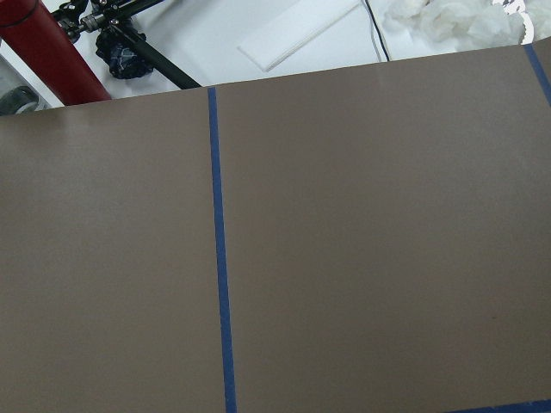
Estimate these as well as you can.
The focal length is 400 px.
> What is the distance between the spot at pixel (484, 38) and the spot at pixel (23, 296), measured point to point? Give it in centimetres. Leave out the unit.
70.2
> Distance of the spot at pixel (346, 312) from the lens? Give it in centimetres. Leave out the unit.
39.7
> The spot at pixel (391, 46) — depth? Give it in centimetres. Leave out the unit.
63.9
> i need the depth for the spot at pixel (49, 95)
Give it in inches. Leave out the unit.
23.9
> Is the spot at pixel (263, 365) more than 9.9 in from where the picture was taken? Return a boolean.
true
